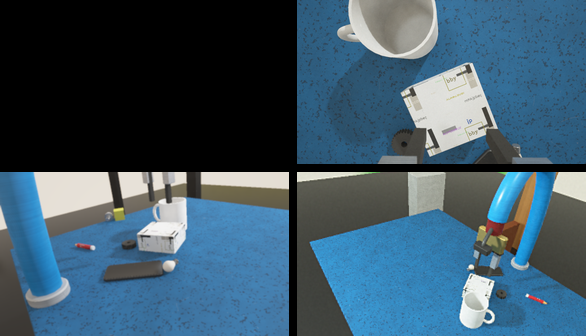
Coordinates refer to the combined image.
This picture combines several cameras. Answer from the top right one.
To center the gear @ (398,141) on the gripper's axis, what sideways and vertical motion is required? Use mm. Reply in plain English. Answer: Move 88 mm left and 70 mm down.
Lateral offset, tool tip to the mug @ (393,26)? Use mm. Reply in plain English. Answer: Roughly 94 mm left for the mug @ (393,26).
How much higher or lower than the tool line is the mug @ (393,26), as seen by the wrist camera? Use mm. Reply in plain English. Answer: Approximately 123 mm up.
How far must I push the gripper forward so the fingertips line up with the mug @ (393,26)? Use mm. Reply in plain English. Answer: Roughly 127 mm.
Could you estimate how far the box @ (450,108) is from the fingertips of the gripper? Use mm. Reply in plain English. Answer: It's 76 mm.
